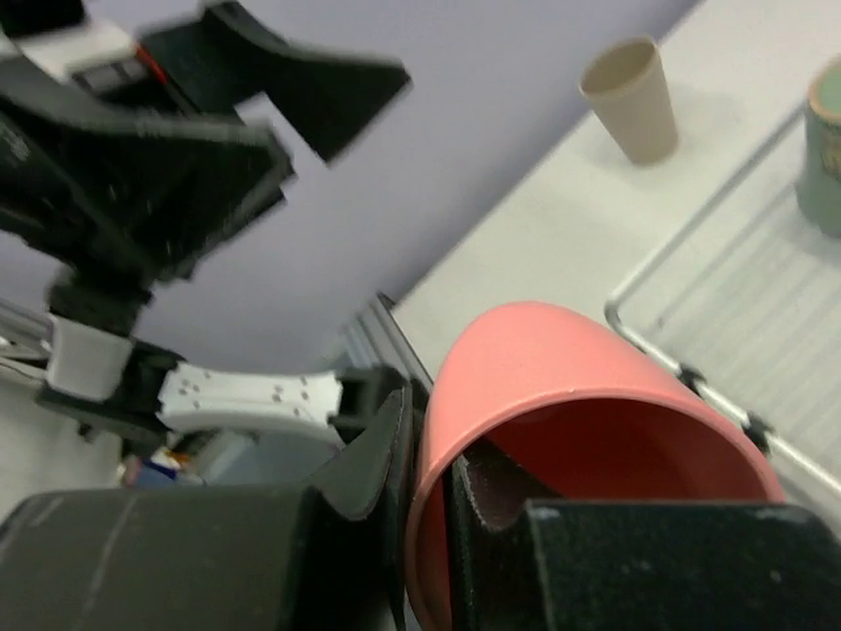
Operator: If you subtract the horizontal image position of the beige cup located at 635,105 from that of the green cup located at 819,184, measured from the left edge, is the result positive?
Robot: yes
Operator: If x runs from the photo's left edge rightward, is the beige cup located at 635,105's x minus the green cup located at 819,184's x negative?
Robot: yes
